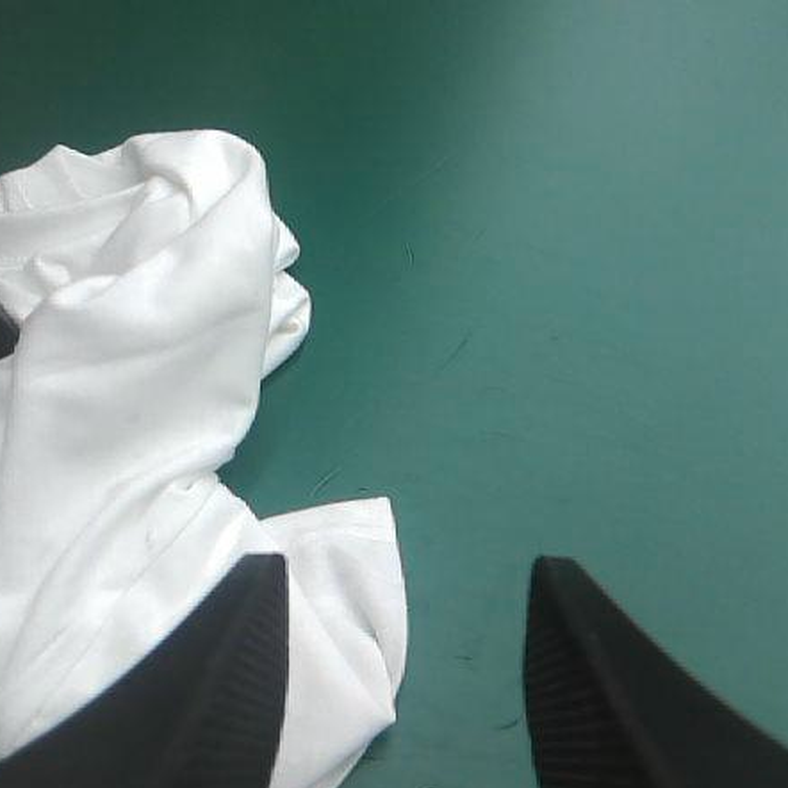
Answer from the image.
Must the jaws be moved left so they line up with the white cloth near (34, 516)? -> Yes
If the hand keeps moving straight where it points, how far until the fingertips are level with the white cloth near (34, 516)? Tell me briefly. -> 12.7 centimetres or so.
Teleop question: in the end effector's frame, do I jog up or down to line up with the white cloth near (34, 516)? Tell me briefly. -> Shift down.
